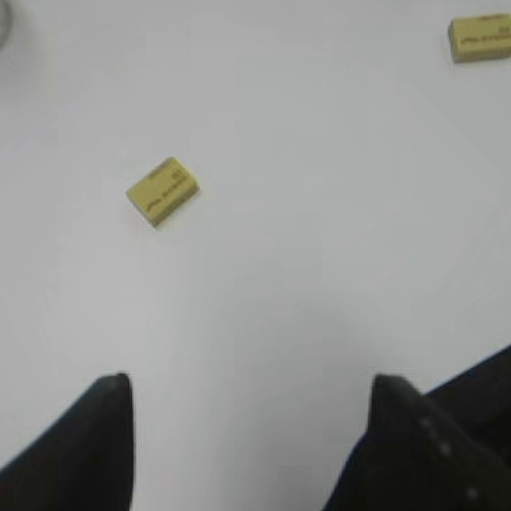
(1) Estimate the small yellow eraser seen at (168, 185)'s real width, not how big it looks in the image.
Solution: Roughly 31 millimeters.
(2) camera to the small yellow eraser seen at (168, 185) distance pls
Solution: 348 millimeters.
